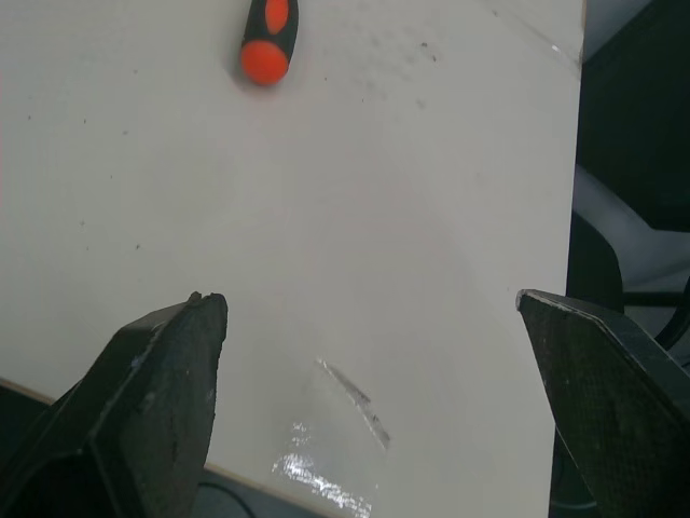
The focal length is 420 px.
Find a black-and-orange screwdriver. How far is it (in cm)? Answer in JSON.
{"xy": [270, 38], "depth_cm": 19.8}
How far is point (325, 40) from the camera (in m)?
0.24
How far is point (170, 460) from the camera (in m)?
0.07
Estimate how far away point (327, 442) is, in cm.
16.2
